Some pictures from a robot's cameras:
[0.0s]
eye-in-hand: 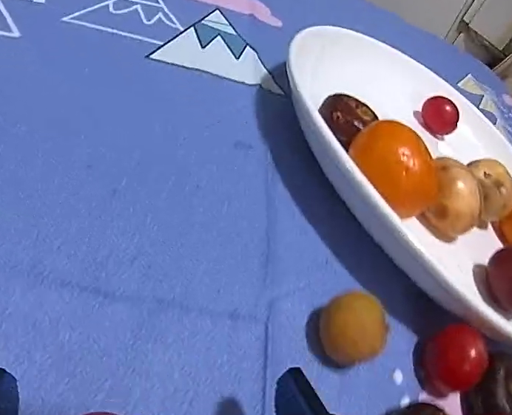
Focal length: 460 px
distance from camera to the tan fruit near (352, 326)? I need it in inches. The estimated depth of the tan fruit near (352, 326) from the camera is 6.2 in.
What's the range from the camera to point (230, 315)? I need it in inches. The range from the camera to point (230, 315) is 6.4 in.
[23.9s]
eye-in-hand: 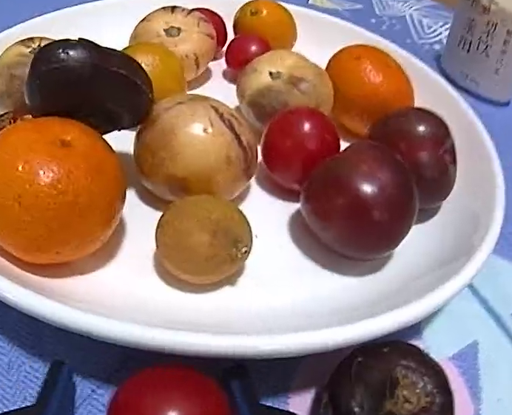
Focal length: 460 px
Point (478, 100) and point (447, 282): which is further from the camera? Comparing point (478, 100) with point (447, 282), the object at greater depth is point (478, 100).
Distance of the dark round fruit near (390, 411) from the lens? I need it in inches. In this image, the depth of the dark round fruit near (390, 411) is roughly 4.2 in.
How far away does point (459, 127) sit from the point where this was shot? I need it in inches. From the viewpoint of this photo, point (459, 127) is 8.1 in away.
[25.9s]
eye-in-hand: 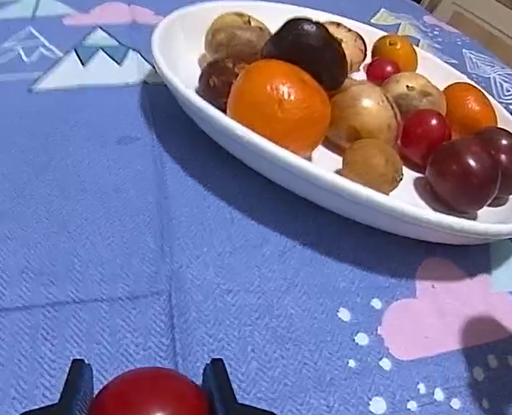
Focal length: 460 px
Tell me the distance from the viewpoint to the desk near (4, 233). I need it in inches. The camera is separated from the desk near (4, 233) by 6.2 in.
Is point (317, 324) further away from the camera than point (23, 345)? yes
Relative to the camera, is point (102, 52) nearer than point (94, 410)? no
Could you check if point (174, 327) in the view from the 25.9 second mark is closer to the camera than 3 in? no
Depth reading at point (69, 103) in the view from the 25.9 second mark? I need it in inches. The picture puts point (69, 103) in the view from the 25.9 second mark at a depth of 9.4 in.
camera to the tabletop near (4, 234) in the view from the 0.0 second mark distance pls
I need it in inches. Measured from the camera, the tabletop near (4, 234) in the view from the 0.0 second mark is 5.6 in away.
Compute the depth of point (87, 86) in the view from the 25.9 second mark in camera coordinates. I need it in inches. The distance between the lens and point (87, 86) in the view from the 25.9 second mark is 10.1 in.
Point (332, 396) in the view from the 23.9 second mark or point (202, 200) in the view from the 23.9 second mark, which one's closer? Comparing point (202, 200) in the view from the 23.9 second mark and point (332, 396) in the view from the 23.9 second mark, the smaller distance from the camera belongs to point (332, 396) in the view from the 23.9 second mark.
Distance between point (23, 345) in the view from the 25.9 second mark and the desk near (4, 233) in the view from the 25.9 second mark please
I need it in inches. The Euclidean distance from point (23, 345) in the view from the 25.9 second mark to the desk near (4, 233) in the view from the 25.9 second mark measures 2.1 in.
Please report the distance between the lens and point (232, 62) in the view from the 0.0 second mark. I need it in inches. From the lens, point (232, 62) in the view from the 0.0 second mark is about 11.4 in away.
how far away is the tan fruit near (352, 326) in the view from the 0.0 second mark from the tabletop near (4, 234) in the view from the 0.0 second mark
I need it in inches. The Euclidean distance from the tabletop near (4, 234) in the view from the 0.0 second mark to the tan fruit near (352, 326) in the view from the 0.0 second mark measures 5.0 in.
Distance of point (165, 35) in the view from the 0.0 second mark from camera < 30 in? yes
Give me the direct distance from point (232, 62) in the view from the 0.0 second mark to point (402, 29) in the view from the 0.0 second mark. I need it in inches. The estimated distance from point (402, 29) in the view from the 0.0 second mark to point (232, 62) in the view from the 0.0 second mark is 14.0 in.
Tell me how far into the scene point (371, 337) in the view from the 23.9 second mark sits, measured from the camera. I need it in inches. The z-distance from the camera to point (371, 337) in the view from the 23.9 second mark is 4.2 in.
